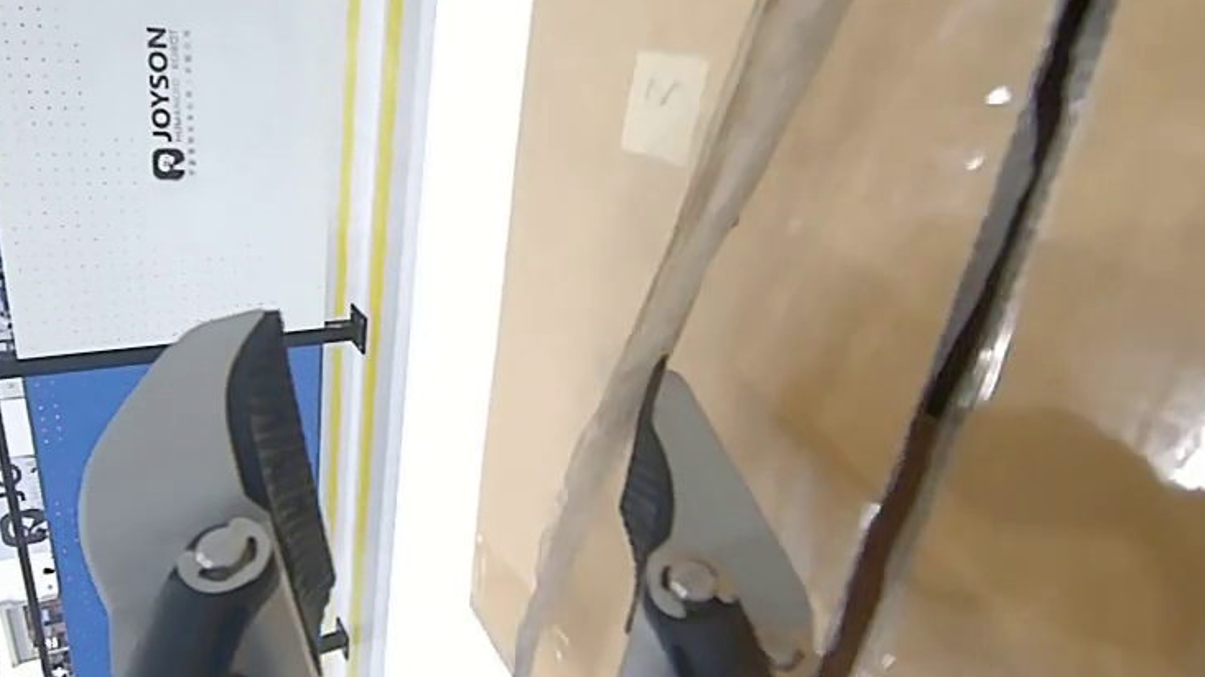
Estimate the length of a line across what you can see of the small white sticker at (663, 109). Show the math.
Real size: about 4.6 cm
Edges: (654, 157), (674, 53)
Size in pixels = sqrt((674 - 654)^2 + (157 - 53)^2) = 106 px
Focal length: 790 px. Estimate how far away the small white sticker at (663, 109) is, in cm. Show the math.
Distance from the camera = focal length * real size / size in pixels = 790 * 4.6 / 106 = 34.3 cm
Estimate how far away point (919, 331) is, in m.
0.273
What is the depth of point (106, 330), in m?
2.351
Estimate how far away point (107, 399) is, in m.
2.454
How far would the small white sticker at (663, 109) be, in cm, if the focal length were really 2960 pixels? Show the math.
Distance from the camera = focal length * real size / size in pixels = 2960 * 4.6 / 106 = 128.5 cm
